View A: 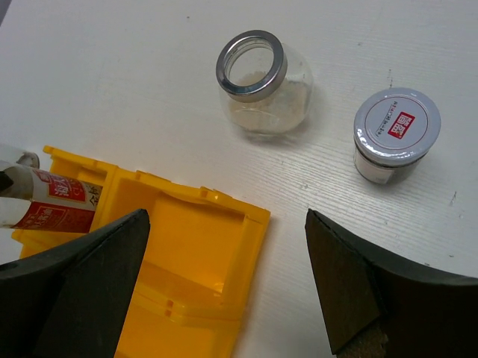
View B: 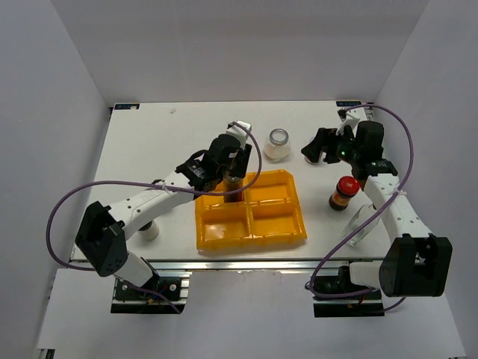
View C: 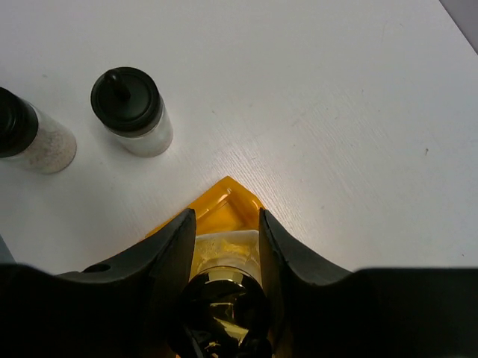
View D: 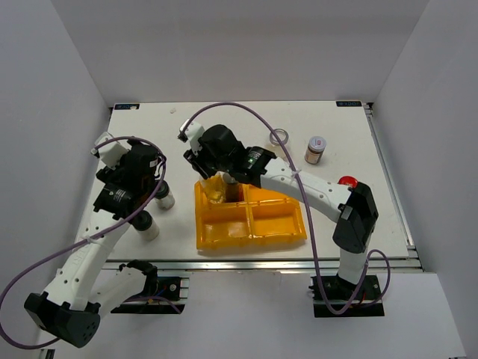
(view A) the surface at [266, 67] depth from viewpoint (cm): 27.2
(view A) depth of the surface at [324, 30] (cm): 36.7
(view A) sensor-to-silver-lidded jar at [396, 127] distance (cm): 22.6
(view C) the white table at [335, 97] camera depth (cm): 41.0
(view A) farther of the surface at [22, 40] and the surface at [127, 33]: surface at [22, 40]
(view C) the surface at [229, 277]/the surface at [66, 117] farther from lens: surface at [66, 117]
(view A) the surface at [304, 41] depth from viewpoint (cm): 37.4
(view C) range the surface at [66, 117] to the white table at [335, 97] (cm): 35.8
